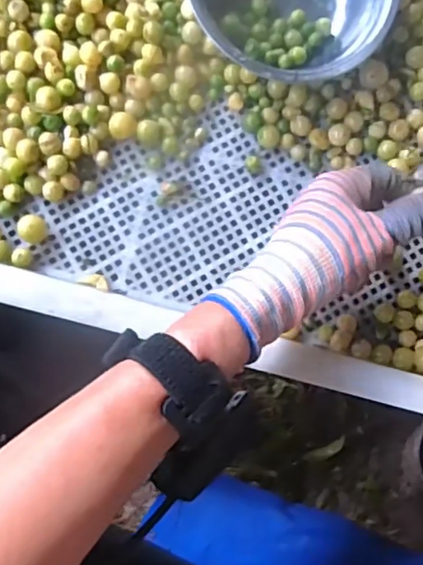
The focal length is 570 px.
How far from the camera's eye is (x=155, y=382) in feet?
0.889

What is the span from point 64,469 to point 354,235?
191mm

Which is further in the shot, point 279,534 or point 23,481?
point 279,534

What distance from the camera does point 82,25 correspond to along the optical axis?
0.447 m

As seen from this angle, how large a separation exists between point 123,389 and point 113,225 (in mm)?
197

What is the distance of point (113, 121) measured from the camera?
1.442ft

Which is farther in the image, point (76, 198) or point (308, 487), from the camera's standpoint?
point (308, 487)

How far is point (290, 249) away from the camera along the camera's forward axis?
0.313 metres

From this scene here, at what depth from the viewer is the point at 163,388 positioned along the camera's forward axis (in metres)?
0.271

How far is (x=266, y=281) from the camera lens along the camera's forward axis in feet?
0.998

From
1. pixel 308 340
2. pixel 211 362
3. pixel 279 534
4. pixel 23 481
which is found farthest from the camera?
pixel 279 534

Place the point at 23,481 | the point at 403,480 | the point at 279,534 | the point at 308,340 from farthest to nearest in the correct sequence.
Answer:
the point at 403,480 → the point at 279,534 → the point at 308,340 → the point at 23,481

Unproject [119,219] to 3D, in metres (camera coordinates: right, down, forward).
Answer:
(-0.068, -0.047, 0.440)

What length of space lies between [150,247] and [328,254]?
169mm

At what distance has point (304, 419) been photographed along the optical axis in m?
0.676

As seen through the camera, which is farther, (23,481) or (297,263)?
(297,263)

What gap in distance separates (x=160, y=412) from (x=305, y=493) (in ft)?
1.533

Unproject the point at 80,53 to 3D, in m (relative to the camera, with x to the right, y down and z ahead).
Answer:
(-0.096, -0.168, 0.437)

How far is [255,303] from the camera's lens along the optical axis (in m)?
0.297

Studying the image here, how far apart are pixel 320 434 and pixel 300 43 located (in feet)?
1.441

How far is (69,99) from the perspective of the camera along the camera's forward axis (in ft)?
1.430

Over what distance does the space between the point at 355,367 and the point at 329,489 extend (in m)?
0.344

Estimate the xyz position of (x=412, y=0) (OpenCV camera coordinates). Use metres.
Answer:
(0.157, -0.218, 0.447)
